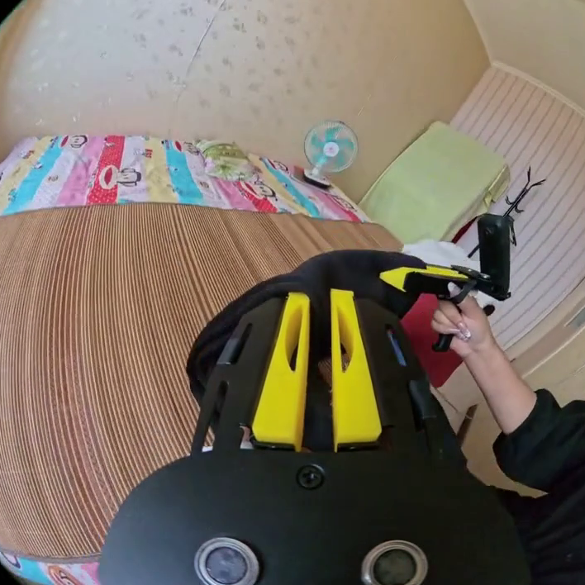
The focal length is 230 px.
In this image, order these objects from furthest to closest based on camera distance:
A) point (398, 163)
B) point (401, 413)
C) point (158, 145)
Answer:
point (398, 163) → point (158, 145) → point (401, 413)

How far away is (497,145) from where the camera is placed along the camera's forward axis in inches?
69.83

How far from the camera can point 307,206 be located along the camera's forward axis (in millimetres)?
1335

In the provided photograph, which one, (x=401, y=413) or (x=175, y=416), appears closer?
(x=401, y=413)

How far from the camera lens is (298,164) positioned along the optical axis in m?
1.868

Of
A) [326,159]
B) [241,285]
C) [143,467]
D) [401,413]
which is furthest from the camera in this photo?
[326,159]

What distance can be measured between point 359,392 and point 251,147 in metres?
1.923

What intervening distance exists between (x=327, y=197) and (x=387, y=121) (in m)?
1.211

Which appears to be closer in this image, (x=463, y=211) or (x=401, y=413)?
(x=401, y=413)

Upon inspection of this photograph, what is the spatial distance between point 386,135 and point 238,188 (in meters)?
1.825

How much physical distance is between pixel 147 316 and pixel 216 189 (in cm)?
79.7

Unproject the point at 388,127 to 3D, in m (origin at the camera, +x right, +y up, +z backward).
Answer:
(0.926, 1.693, -1.893)

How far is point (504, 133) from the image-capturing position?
1.652 meters

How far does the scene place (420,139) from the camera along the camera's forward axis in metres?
2.103

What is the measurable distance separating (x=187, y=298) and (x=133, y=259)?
201 millimetres

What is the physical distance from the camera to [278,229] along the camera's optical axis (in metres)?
0.995

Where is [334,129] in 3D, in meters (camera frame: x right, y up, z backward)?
(0.269, 1.180, -1.429)

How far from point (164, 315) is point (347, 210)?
143.0 centimetres

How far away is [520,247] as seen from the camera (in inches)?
74.24

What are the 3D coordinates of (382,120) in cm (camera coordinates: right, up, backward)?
(82.9, 169.8, -180.1)

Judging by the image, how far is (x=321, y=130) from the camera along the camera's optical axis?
1448mm

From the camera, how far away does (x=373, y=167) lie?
2.241 m

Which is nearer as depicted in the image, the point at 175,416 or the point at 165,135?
the point at 175,416
